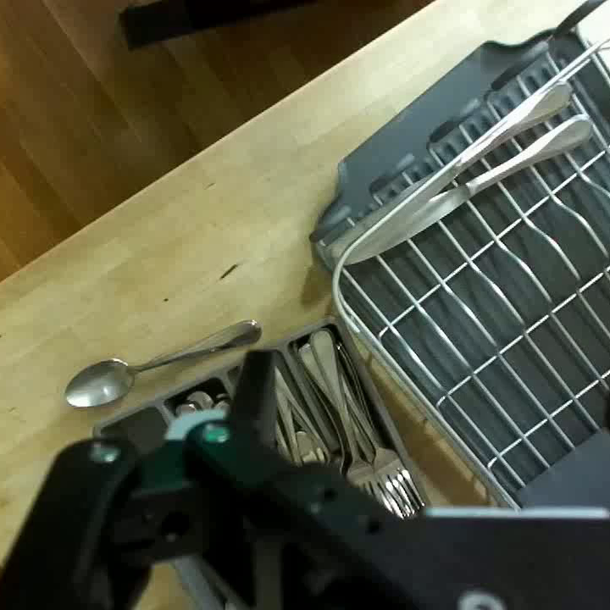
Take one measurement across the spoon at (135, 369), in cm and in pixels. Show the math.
True size ≈ 20.0 cm
Edges: (64, 399), (253, 320)
Size in pixels = sqrt((253 - 64)^2 + (399 - 320)^2) = 205 px
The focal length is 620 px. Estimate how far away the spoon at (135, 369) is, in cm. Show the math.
Depth = focal length * true size / size in pixels = 620 * 20.0 / 205 = 60.5 cm
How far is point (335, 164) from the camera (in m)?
0.574
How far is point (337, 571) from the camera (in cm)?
8.0
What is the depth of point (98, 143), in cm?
139.8
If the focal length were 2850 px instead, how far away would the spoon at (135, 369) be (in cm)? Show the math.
Depth = focal length * true size / size in pixels = 2850 * 20.0 / 205 = 278.0 cm
